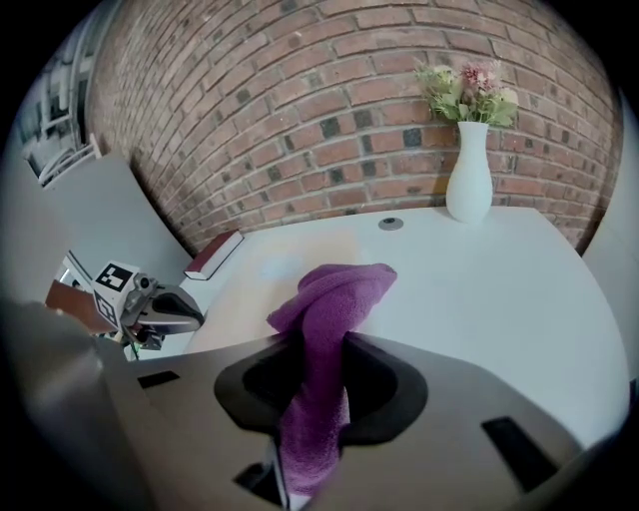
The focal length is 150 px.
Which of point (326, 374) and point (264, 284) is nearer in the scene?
point (326, 374)

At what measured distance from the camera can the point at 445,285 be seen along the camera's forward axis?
189 millimetres

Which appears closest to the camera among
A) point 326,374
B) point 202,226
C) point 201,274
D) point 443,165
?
point 326,374

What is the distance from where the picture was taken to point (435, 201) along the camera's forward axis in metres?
0.34

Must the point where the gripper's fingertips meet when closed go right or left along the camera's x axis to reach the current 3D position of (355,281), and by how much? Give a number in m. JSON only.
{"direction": "right", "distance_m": 0.033}

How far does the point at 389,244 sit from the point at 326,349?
0.26 m

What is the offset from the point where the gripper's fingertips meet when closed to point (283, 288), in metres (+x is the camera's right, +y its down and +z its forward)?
(-0.071, 0.012, 0.192)

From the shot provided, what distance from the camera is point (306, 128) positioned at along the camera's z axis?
301 mm

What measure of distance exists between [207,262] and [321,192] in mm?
423

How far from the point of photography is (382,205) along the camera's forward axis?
1.290 ft

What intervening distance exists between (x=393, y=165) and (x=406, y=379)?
1.343ft

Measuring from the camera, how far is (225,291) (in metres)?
0.35

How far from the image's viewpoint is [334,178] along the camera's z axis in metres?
0.38

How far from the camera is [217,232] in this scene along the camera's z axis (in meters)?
0.66

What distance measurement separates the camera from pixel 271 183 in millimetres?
428

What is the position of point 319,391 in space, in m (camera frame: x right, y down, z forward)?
(-0.001, 0.096, 0.086)

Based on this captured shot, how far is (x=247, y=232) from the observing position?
0.60 m

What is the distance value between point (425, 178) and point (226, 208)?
0.69 meters

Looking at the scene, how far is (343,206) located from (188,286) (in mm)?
615

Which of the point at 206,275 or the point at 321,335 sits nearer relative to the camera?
the point at 321,335

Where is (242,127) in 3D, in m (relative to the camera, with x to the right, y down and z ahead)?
(-0.222, -0.367, 0.316)

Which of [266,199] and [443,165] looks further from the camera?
[266,199]

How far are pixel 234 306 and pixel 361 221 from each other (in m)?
0.38

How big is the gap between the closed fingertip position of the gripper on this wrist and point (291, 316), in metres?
0.02

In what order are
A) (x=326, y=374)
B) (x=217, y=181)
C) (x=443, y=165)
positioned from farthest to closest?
(x=217, y=181) → (x=443, y=165) → (x=326, y=374)

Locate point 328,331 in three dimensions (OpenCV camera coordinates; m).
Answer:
(0.005, 0.049, 0.094)

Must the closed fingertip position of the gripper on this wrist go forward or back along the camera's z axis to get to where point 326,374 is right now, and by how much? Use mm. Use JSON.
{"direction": "back", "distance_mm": 18}
